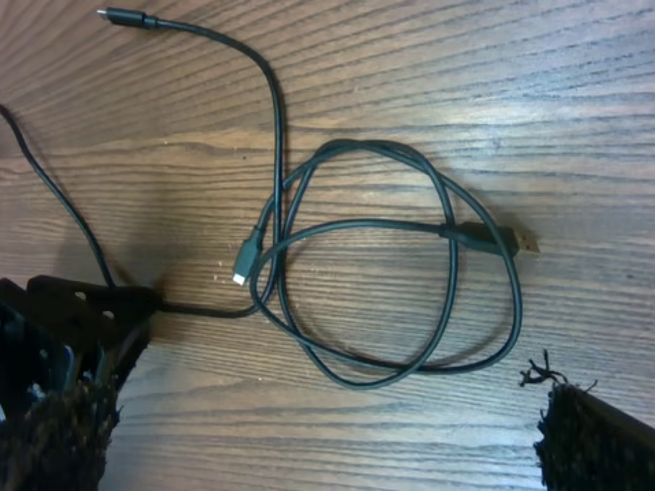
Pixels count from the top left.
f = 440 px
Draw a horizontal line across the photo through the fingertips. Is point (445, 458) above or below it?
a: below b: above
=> a: below
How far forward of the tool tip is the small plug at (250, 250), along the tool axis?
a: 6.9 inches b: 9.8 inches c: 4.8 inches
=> a: 6.9 inches
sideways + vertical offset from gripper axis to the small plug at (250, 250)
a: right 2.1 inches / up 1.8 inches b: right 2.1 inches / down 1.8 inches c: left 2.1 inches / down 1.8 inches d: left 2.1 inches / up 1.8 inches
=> c: left 2.1 inches / down 1.8 inches
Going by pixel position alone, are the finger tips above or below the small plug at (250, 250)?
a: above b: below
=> b: below
